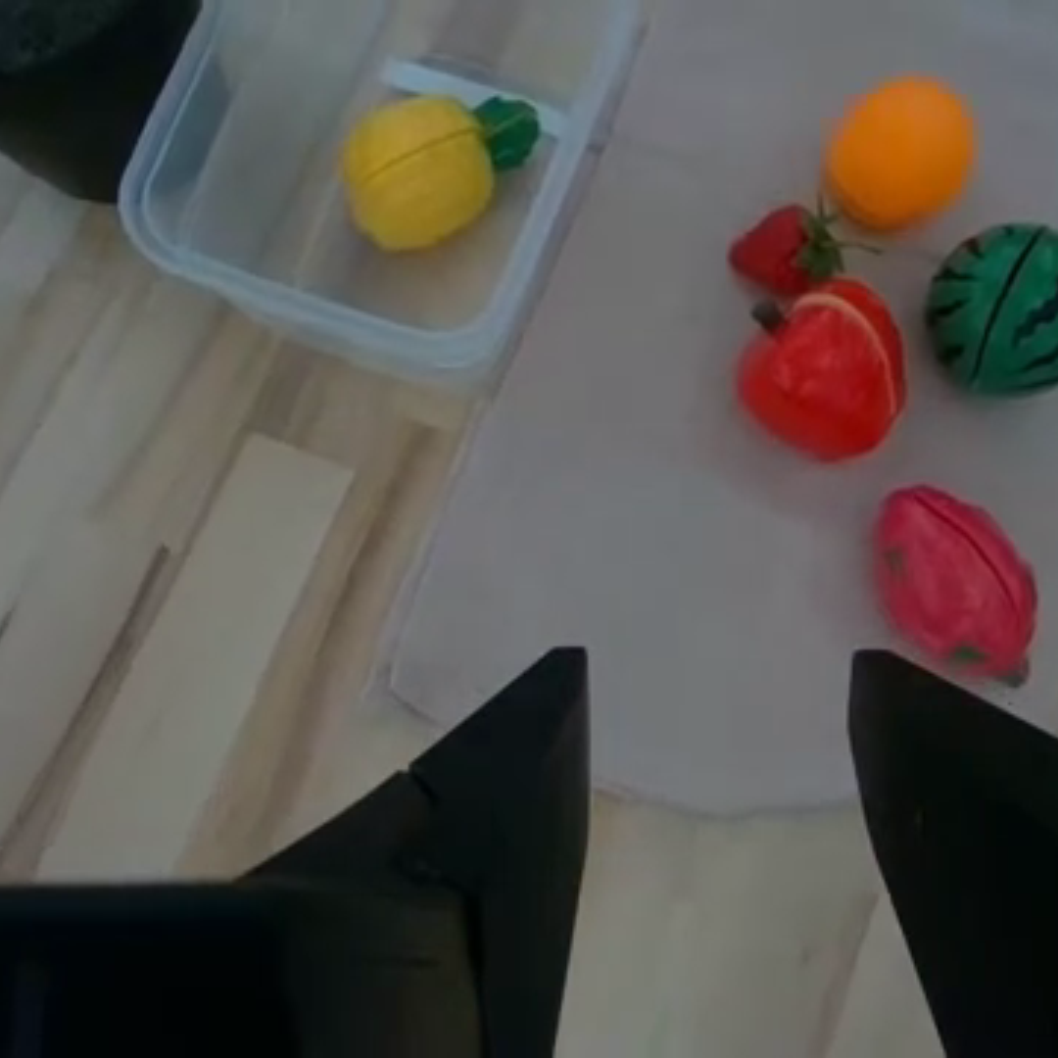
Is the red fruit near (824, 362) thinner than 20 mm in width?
No.
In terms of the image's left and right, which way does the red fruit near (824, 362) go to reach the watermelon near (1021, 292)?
Right.
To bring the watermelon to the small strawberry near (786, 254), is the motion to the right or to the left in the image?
Left.
